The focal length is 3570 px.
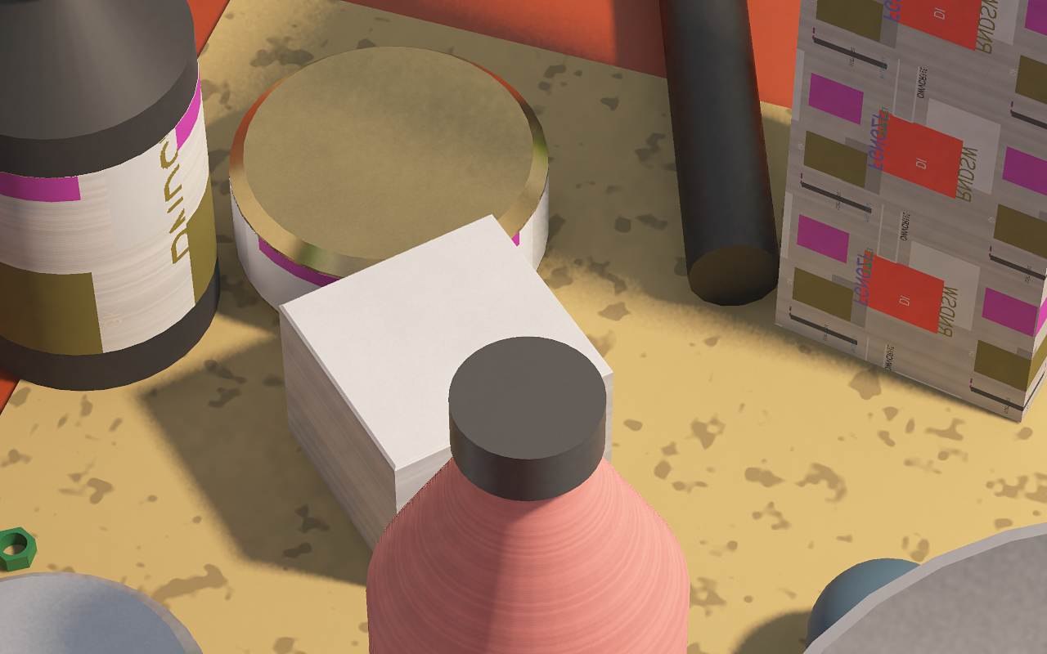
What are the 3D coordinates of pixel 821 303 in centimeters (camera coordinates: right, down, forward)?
(7.8, -0.6, 93.7)

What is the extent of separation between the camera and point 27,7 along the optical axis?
0.86m

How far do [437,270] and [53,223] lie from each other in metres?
0.10

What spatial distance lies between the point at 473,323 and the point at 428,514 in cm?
18.8

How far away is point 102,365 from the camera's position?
93.2 centimetres

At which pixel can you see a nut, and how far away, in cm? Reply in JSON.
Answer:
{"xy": [19, 558], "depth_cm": 89.8}

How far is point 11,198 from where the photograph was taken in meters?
0.88

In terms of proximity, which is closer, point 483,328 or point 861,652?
point 861,652

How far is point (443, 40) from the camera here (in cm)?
102.2

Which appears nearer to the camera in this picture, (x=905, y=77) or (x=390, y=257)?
(x=905, y=77)

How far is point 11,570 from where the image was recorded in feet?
2.96

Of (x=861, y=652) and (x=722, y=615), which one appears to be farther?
(x=722, y=615)

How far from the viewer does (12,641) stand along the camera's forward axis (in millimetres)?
754

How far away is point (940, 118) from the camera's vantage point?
86.5 cm

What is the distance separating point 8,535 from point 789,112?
0.835ft

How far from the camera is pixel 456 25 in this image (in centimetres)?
102.8

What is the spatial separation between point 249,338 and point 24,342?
0.200ft

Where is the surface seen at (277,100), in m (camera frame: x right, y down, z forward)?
(-0.066, -0.061, 0.959)
